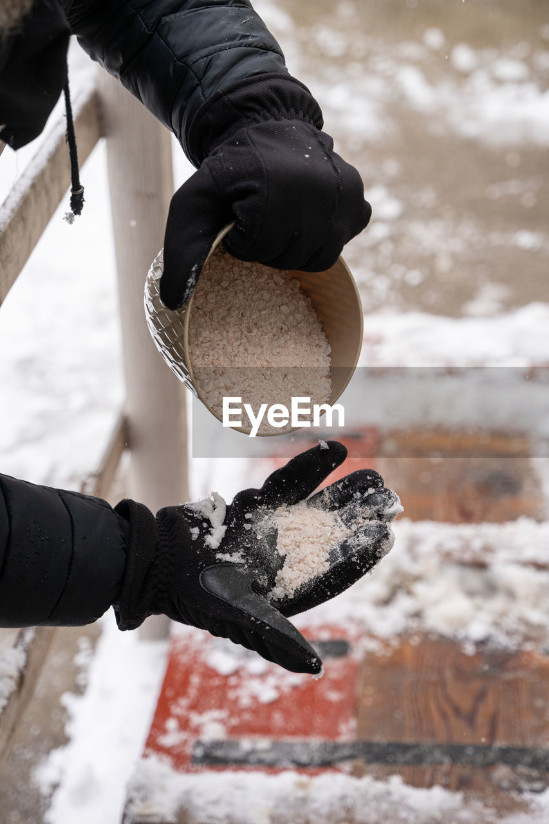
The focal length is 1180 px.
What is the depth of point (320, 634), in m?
1.45
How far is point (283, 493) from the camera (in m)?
1.01
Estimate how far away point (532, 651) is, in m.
1.41
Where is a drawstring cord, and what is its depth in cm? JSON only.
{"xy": [74, 159], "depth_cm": 104.3}
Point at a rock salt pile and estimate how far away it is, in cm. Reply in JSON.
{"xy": [256, 338], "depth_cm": 98.3}
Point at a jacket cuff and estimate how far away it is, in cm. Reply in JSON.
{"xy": [249, 111], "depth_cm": 91.4}
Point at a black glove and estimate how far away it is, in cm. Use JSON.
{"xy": [250, 559], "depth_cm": 95.4}
